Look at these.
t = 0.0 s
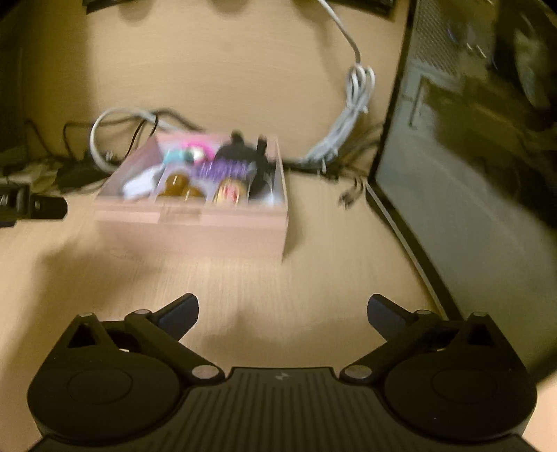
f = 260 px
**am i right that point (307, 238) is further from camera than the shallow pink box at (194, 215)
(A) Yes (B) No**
A

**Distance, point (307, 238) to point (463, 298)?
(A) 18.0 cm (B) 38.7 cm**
A

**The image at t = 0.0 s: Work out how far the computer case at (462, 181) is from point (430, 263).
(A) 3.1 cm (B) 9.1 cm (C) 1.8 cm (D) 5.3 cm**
B

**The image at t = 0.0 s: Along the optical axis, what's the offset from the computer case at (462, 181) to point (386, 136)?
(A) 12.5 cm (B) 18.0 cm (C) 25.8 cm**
A

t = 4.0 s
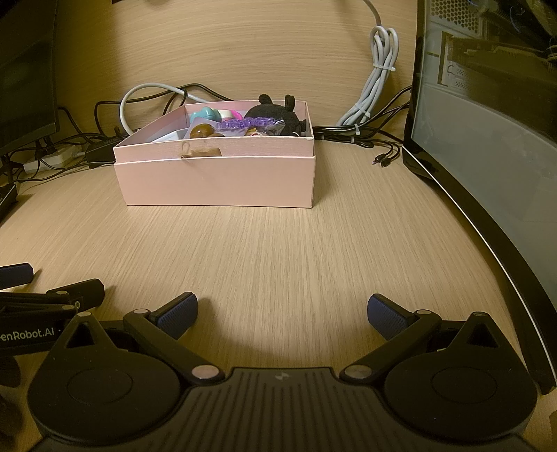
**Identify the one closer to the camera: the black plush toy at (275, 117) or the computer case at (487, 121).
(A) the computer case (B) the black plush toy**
A

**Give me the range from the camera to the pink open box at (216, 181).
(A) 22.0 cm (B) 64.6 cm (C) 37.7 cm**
A

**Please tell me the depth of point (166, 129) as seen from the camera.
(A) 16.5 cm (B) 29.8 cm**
B

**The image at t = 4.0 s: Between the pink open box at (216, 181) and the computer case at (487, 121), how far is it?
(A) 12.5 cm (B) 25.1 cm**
B

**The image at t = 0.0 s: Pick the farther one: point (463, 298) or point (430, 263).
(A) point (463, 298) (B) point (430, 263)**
B

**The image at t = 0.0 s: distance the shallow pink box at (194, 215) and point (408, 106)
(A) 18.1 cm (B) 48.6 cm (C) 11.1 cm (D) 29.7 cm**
D

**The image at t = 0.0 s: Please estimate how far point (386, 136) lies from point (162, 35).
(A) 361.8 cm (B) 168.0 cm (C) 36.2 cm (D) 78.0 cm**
C

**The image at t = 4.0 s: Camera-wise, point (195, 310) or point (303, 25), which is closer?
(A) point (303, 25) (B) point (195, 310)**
B

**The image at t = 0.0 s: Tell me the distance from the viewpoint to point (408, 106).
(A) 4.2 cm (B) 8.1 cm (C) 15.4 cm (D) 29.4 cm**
D

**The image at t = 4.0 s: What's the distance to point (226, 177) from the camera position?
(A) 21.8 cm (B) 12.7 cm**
A

